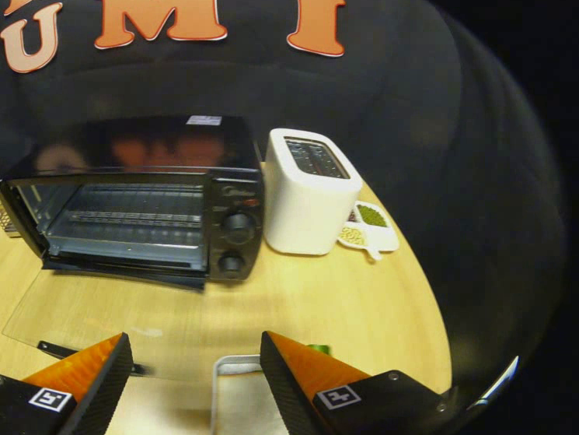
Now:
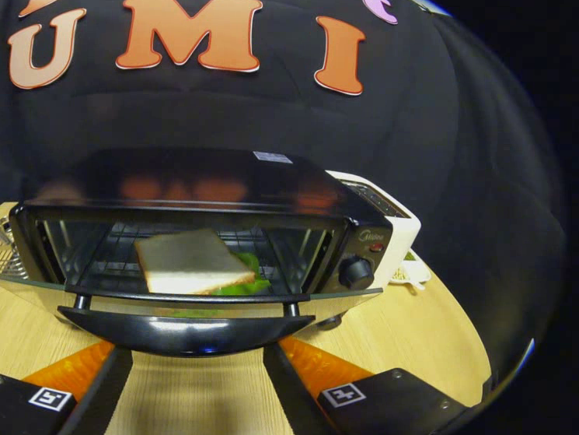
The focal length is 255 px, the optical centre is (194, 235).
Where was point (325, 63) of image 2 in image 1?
[298, 27]
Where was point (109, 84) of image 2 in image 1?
[93, 62]
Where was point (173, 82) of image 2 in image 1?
[148, 55]
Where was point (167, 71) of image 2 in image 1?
[141, 46]
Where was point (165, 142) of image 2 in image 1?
[146, 108]
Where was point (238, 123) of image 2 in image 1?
[210, 87]
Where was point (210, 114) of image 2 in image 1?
[183, 81]
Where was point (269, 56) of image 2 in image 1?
[237, 24]
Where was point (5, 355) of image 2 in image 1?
[6, 284]
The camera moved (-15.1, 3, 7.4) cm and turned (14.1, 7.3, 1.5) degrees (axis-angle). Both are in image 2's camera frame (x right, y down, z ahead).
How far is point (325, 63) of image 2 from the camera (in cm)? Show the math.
In image 1: (298, 27)
Lens distortion: too large to triangulate
Estimated depth ≈ 44.3 cm
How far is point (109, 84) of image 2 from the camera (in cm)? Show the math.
In image 1: (93, 62)
Lens distortion: too large to triangulate
Estimated depth ≈ 50.9 cm
